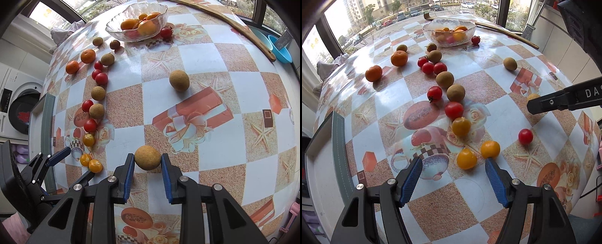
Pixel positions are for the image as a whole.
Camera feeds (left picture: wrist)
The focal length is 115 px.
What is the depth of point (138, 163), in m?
0.113
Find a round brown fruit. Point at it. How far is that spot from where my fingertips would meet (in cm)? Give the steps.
Where the fingertips would meet: pixel (148, 159), depth ≈ 12.9 cm
Round brown fruit: pixel (148, 157), depth ≈ 11.0 cm
Forward = object depth − fingertip depth = 11.0 − 12.9 = -1.9 cm
Right of the fingertips ≈ 0.0 cm
Down from the fingertips ≈ -0.8 cm
Distance = √(forward² + right² + down²) = √((-1.9)² + 0.0² + (-0.8)²) = 2.1 cm
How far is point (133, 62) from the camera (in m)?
0.175
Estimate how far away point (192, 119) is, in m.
0.132
